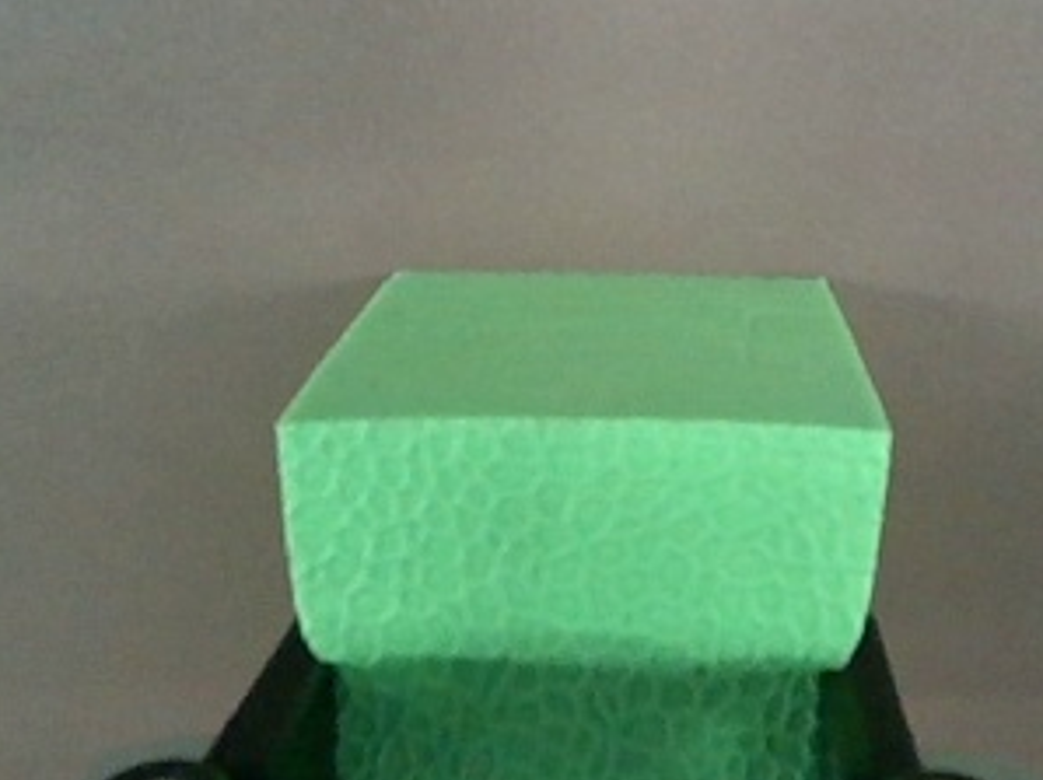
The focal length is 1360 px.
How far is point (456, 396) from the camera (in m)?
0.137
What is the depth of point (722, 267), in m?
0.184
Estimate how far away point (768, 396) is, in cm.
13.8
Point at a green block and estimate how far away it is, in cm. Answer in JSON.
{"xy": [540, 470], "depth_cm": 13.1}
